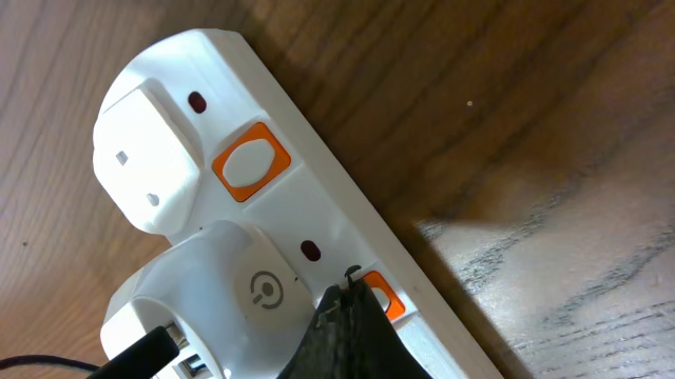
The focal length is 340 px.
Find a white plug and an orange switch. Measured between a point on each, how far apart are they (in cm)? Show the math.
White plug: at (149, 163), depth ≈ 11.1 cm
Orange switch: at (254, 159), depth ≈ 10.0 cm
Gap in the image plane ≈ 3.7 cm
Depth gap = 11.1 − 10.0 = 1.1 cm
Distance = √(gap in the image plane² + depth gap²) = √(3.7² + 1.1²) = 3.9 cm
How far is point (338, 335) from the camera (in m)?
0.068
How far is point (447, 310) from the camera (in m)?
0.110
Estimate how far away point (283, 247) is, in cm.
10.1
